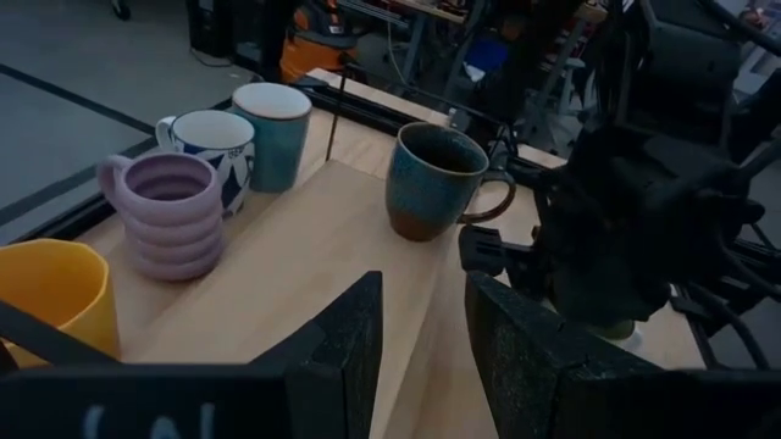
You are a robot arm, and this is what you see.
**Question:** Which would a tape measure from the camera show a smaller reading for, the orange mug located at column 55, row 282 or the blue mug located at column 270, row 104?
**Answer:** the orange mug

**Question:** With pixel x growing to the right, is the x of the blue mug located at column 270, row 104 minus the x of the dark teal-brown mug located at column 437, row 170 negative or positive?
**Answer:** negative

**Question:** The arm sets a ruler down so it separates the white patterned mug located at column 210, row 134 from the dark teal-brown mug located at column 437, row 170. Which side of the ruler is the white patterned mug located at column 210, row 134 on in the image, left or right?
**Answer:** left

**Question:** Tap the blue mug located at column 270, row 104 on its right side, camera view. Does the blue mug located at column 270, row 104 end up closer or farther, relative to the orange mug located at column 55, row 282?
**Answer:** closer

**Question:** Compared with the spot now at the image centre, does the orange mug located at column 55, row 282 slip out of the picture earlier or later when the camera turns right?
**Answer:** earlier

